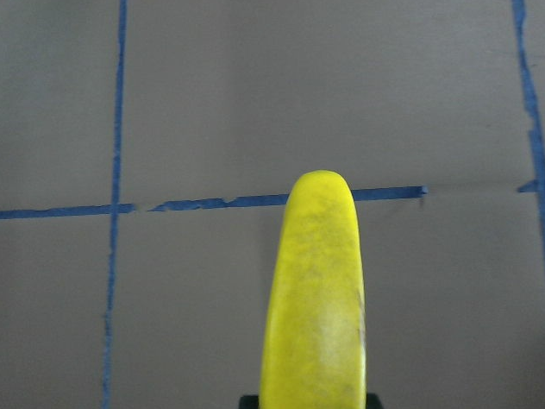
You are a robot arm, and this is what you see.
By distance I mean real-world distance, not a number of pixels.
- What distance is there between the point at (x=372, y=102) and the point at (x=390, y=352)?
- The distance separating the point at (x=372, y=102) and the point at (x=390, y=352) is roughly 216 mm.
- Which lies at a shorter distance from the camera: the point at (x=372, y=102) or the point at (x=49, y=364)?
- Of the point at (x=372, y=102) and the point at (x=49, y=364), the lower depth value goes to the point at (x=372, y=102).
- What is the depth value of the point at (x=390, y=352)?
- The picture puts the point at (x=390, y=352) at a depth of 326 mm.
- What distance separates the point at (x=9, y=386) from the camera?
- Measured from the camera, the point at (x=9, y=386) is 437 mm away.
- How far away from the viewer does the point at (x=473, y=28) sit?
- The distance from the camera to the point at (x=473, y=28) comes out to 344 mm.
- What's the distance to the point at (x=503, y=361) from the camera position?
- In camera coordinates, the point at (x=503, y=361) has a depth of 301 mm.
